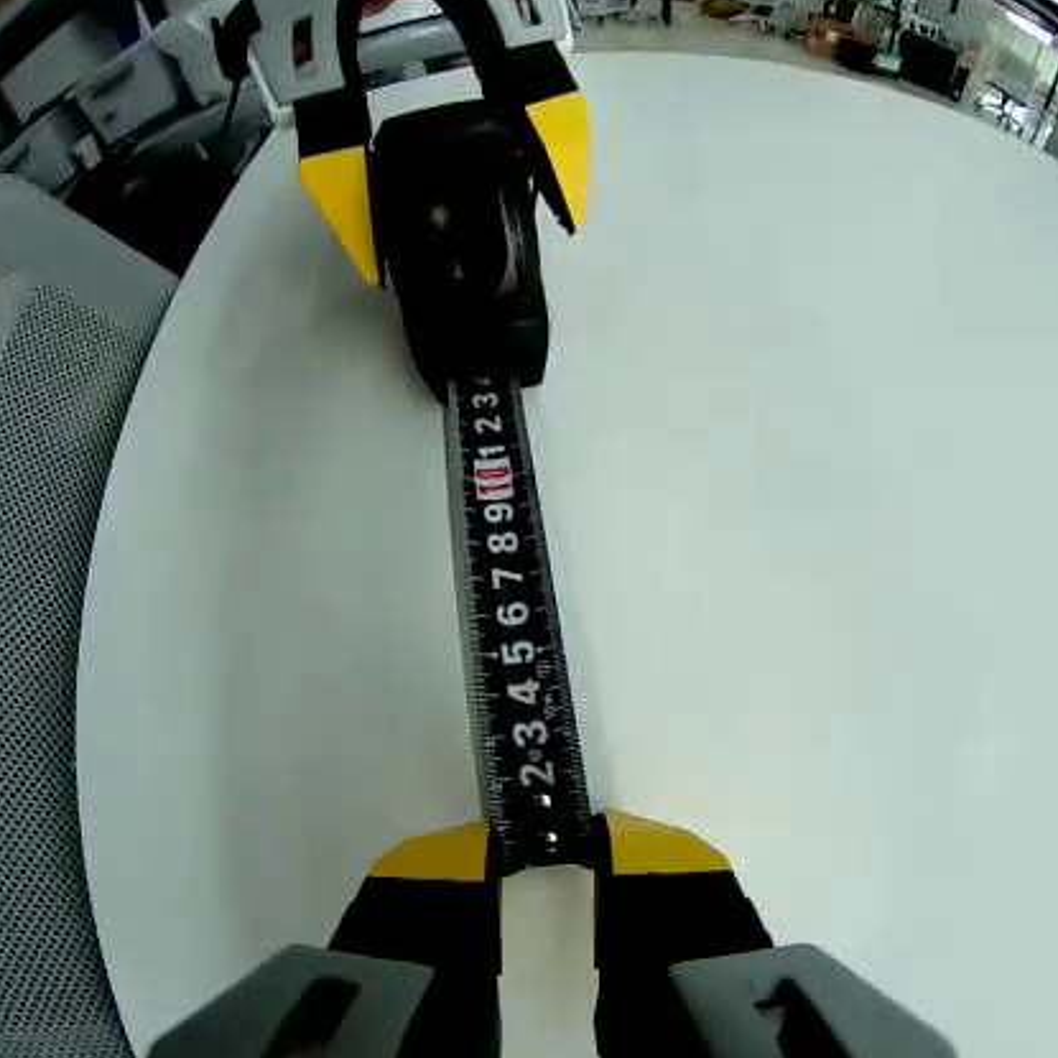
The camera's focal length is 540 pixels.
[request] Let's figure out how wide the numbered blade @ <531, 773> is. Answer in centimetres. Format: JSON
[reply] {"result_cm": 2}
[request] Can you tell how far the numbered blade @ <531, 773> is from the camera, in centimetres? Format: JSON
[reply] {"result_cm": 12}
